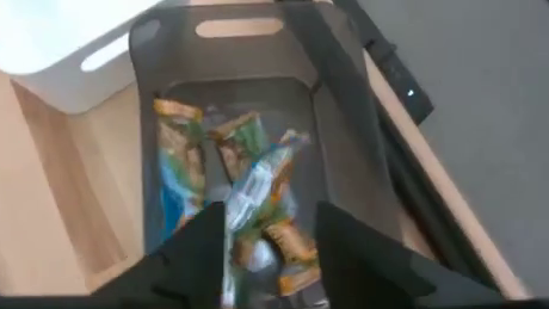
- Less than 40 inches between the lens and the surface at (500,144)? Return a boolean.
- false
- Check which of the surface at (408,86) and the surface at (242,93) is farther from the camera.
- the surface at (408,86)
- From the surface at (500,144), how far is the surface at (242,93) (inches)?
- 50.4 inches
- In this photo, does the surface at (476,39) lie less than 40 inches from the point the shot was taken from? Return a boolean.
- false
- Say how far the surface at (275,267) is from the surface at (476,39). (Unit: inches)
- 58.3 inches
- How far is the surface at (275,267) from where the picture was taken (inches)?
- 10.0 inches
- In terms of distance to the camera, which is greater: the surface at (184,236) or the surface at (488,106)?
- the surface at (488,106)
